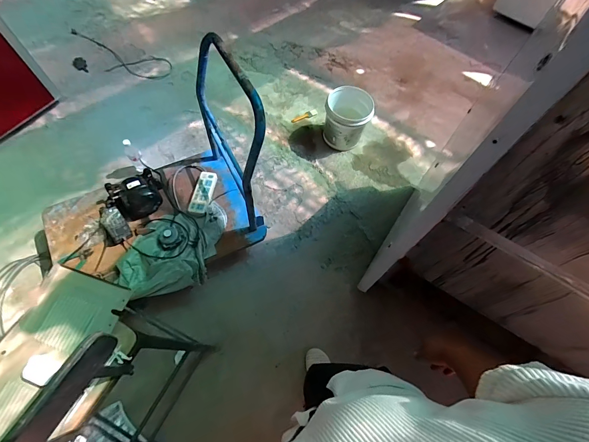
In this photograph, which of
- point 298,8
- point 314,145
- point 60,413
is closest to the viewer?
point 60,413

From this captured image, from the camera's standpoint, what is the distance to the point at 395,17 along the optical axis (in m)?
2.323

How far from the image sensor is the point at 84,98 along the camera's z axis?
1.889 metres

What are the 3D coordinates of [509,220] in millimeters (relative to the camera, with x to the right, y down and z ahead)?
(468, -1, 677)

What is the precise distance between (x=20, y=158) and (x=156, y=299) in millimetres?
1245

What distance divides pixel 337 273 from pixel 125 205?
100.8 cm

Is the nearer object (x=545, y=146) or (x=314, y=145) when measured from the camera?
(x=545, y=146)

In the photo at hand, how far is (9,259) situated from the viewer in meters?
1.436

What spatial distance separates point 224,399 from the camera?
129.4 centimetres

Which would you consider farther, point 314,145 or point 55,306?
point 314,145

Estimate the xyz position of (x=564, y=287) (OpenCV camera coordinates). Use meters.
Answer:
(0.637, 0.156, 0.734)

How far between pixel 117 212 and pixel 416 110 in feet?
5.819

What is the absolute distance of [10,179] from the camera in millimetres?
1714

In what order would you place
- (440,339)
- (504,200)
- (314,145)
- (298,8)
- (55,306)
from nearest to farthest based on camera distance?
1. (504,200)
2. (55,306)
3. (440,339)
4. (314,145)
5. (298,8)

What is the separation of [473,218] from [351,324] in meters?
0.892

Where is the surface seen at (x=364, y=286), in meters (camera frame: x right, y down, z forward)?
(0.313, 0.295, 1.397)

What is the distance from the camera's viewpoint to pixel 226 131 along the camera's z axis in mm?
1807

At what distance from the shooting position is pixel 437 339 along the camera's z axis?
131.9 cm

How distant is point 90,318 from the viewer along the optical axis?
0.725m

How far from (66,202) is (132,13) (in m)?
1.578

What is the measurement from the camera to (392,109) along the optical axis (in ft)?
6.664

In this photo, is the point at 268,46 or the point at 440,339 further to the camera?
the point at 268,46

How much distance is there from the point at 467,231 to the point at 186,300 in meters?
1.148
